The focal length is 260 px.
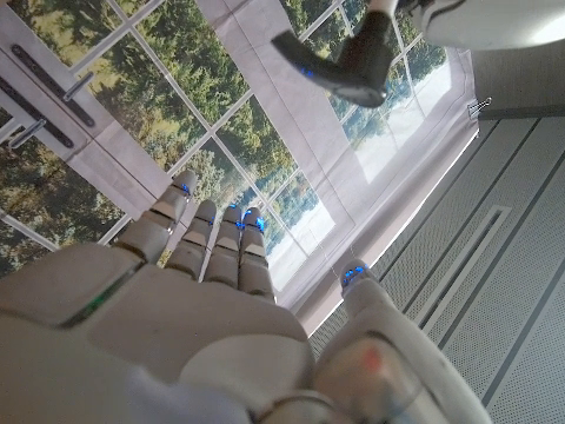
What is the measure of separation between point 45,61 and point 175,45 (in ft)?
0.644

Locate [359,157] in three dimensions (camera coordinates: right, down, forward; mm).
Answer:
(204, -135, 740)

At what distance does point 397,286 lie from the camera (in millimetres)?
1502

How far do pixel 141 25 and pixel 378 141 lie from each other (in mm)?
609

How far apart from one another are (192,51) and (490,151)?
2020 millimetres

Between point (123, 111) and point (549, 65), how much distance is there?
7.085 feet

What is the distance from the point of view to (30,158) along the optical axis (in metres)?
0.371

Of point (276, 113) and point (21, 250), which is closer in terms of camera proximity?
point (21, 250)

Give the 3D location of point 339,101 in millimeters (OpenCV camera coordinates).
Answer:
(135, -246, 666)

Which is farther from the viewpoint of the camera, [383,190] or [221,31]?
[383,190]

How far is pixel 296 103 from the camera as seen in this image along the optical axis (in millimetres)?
605

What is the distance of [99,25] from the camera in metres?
0.390

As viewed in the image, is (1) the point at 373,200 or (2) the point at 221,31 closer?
(2) the point at 221,31

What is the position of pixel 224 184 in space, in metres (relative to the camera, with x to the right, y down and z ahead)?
(-0.127, -0.054, 0.555)

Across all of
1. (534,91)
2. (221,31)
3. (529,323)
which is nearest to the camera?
(221,31)

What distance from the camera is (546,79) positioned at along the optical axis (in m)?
1.665

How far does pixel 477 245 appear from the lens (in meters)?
1.476

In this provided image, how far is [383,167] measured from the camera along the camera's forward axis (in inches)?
31.33

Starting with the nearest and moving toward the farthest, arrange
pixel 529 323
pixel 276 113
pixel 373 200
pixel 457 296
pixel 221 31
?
pixel 221 31 → pixel 276 113 → pixel 373 200 → pixel 529 323 → pixel 457 296

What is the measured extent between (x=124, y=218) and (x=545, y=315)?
154.8cm

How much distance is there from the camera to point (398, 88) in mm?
760

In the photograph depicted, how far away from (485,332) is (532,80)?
142.4 centimetres

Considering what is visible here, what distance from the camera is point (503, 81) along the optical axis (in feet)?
5.969
